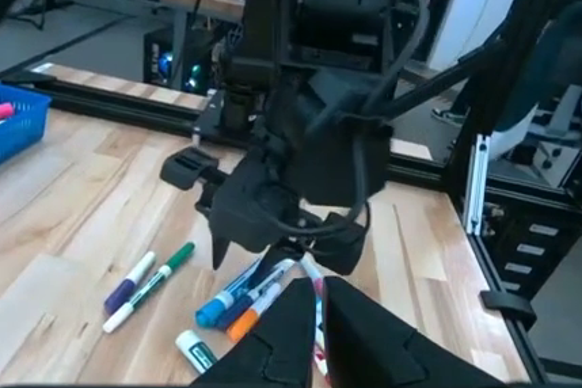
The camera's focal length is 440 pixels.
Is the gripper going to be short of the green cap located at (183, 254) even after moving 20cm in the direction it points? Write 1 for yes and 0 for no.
1
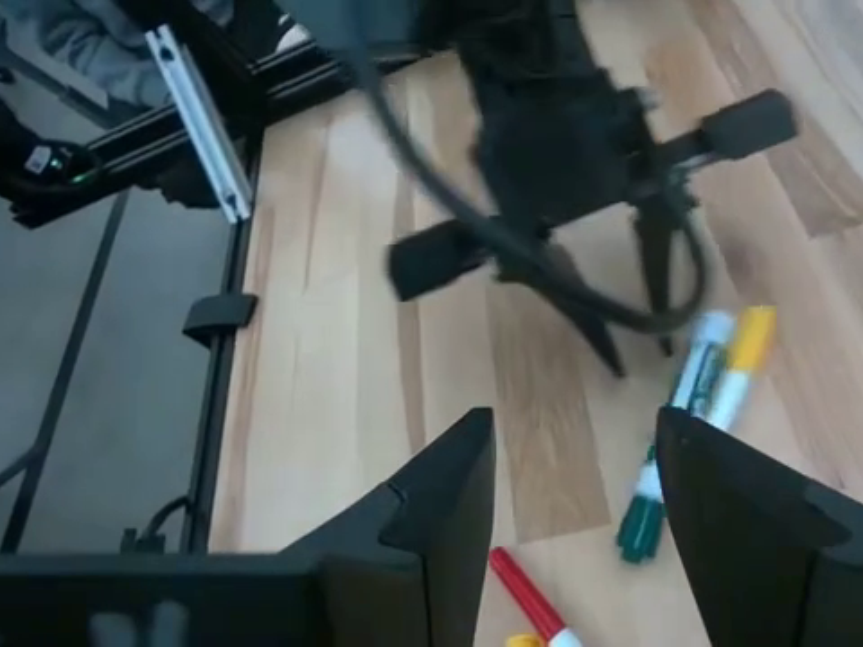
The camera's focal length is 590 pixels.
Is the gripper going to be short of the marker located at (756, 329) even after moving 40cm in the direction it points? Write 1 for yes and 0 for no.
0
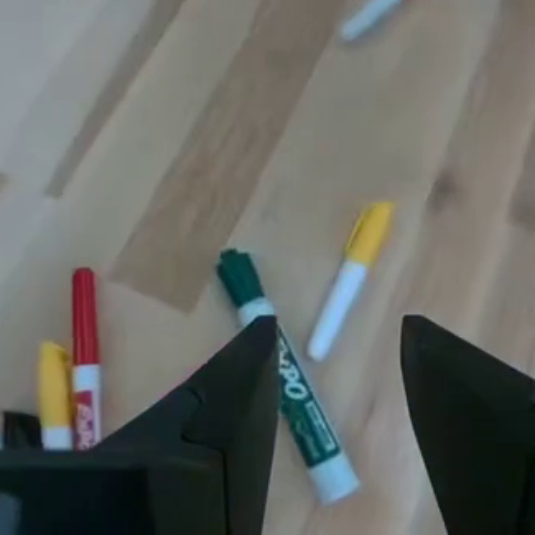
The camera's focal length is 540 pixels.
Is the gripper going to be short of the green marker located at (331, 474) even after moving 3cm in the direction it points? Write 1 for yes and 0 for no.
1
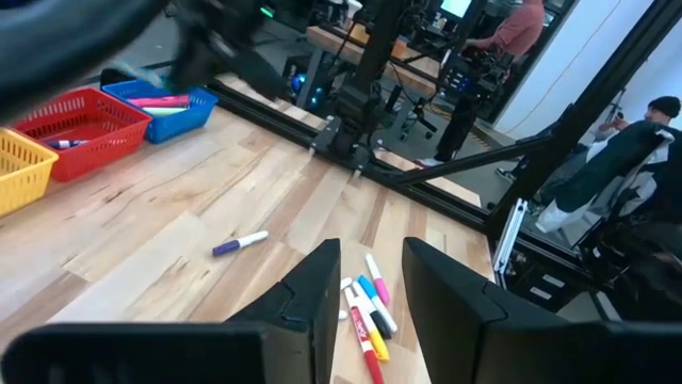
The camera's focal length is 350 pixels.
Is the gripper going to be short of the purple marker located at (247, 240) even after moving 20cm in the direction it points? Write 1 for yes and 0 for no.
1
